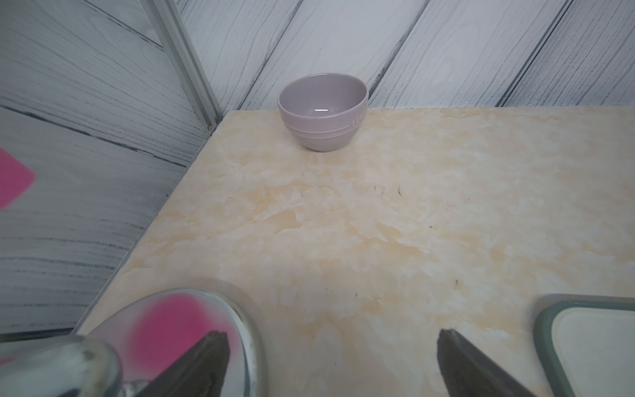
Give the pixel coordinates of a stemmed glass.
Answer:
(192, 330)

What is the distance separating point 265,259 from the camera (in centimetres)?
20.9

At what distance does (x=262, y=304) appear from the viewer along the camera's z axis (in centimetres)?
18.4

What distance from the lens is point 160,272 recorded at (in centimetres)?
20.8

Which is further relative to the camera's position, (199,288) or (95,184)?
(95,184)

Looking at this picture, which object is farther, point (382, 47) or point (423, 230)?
point (382, 47)

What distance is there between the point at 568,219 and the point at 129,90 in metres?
0.516

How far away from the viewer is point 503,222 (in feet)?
0.725

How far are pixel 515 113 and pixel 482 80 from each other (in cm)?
7.0

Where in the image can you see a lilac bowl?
(322,113)

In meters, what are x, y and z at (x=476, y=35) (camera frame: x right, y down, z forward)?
(0.224, -0.226, 0.319)

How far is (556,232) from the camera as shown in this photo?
0.211 m

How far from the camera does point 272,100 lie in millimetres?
393

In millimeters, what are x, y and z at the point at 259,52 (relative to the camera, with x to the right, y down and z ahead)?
(-95, -220, 346)

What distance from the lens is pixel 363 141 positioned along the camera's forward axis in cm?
31.0

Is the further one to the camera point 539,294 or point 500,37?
point 500,37

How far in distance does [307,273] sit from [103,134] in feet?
0.910

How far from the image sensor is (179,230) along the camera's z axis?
236 mm

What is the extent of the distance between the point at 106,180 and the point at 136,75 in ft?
0.447
